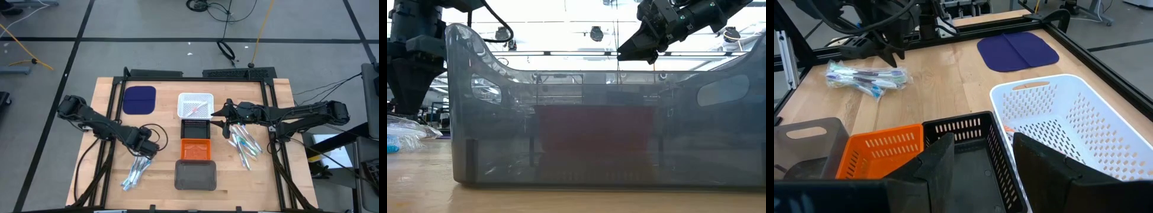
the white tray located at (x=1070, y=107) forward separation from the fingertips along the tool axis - 20.5 cm.
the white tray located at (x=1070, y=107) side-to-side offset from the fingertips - 16.8 cm to the right.
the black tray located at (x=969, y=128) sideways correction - 0.3 cm to the left.
